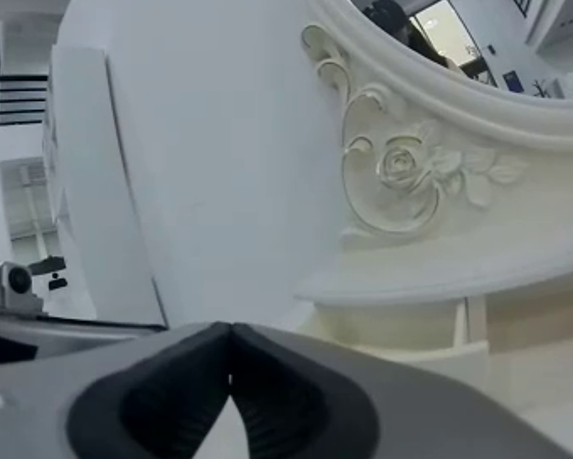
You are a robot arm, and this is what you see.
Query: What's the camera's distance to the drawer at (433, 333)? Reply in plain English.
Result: It's about 8.4 inches away.
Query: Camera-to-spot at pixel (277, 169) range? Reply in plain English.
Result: About 18.0 inches from the camera.
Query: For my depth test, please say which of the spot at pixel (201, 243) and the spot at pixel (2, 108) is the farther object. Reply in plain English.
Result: The spot at pixel (2, 108) is further.
